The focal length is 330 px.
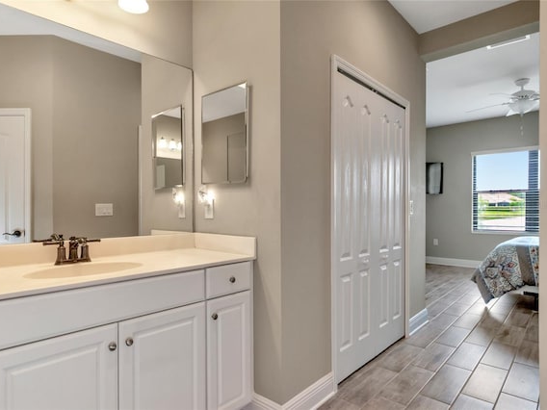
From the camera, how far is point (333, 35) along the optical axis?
6.91 ft

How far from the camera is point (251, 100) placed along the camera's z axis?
1.86 metres

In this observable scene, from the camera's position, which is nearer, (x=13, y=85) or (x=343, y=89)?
(x=13, y=85)

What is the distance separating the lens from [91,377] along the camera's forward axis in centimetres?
122

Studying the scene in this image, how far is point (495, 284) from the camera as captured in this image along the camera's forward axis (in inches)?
156

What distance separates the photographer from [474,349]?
108 inches

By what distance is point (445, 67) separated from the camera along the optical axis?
4.05 meters

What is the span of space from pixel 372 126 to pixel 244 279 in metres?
1.52

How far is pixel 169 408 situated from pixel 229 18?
6.97 feet

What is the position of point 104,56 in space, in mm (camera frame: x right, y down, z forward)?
(-977, -858, 1853)

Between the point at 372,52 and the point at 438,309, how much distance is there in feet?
9.67

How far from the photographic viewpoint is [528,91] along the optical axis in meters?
4.24

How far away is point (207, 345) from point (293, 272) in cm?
57

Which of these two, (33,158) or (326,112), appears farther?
(326,112)

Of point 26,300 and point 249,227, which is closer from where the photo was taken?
point 26,300

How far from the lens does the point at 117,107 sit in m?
1.93

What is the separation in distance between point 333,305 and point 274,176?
0.93 m

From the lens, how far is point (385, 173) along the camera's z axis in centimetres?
269

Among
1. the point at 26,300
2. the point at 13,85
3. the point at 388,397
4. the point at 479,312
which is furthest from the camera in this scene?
the point at 479,312

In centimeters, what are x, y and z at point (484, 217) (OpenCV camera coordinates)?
(402, 25, 637)

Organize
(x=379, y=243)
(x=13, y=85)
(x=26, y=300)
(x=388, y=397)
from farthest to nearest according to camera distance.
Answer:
(x=379, y=243) → (x=388, y=397) → (x=13, y=85) → (x=26, y=300)

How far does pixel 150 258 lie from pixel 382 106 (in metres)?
2.08

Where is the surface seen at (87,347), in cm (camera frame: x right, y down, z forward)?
(-71, 54, 121)
